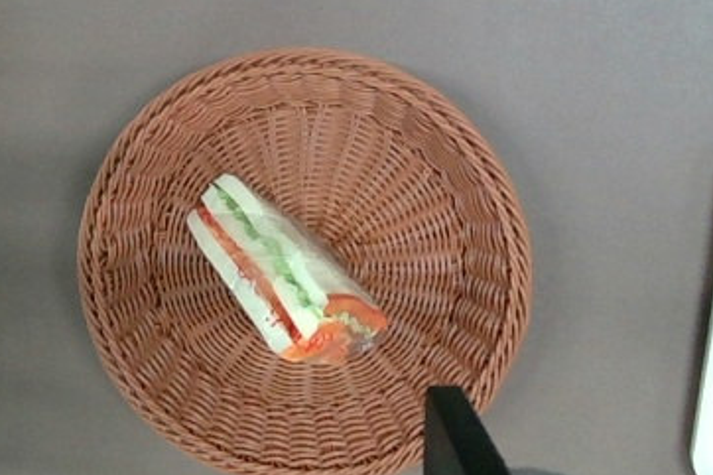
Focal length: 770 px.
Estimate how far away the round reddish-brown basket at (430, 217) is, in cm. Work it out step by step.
Real span ≈ 29.0 cm
Edges: (131, 405), (474, 128)
Span in pixels = √((474 - 131)² + (405 - 128)²) = 441 px
Depth = focal length · real span / span in pixels = 770 · 29.0 / 441 = 50.6 cm
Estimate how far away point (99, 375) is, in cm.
57.3
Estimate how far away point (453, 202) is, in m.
0.519
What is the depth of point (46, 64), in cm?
54.1
